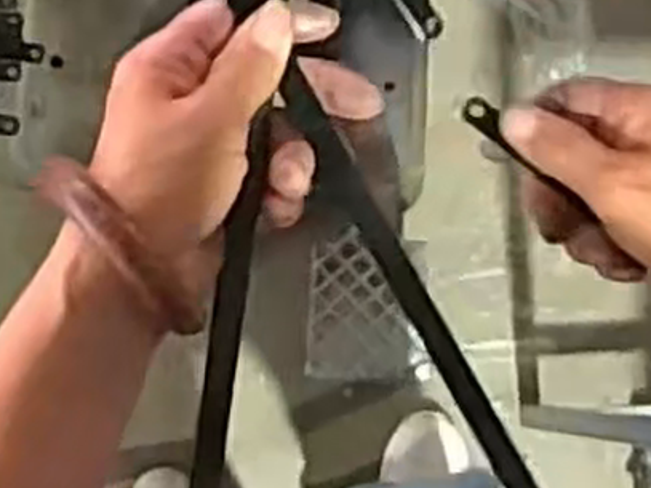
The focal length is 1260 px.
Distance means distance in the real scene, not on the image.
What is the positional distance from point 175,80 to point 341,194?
0.902 meters

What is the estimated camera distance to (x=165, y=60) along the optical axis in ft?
1.484

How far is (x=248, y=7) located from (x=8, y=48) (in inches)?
12.23

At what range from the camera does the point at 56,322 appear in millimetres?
410

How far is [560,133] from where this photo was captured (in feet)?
1.623

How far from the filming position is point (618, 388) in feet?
4.947

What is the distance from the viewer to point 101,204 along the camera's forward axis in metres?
0.412

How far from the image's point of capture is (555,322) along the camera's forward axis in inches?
61.24

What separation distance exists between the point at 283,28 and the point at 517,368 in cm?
113.2

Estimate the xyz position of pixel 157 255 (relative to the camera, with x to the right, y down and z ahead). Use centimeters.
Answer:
(-5.6, 0.3, 41.9)

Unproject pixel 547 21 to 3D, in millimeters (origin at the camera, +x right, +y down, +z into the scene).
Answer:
(278, -279, 1575)

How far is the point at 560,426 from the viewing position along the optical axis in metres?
1.547

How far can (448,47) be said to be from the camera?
1580 millimetres

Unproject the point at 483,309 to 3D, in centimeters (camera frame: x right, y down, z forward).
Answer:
(19.2, 7.8, 155.6)

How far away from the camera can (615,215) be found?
477 mm
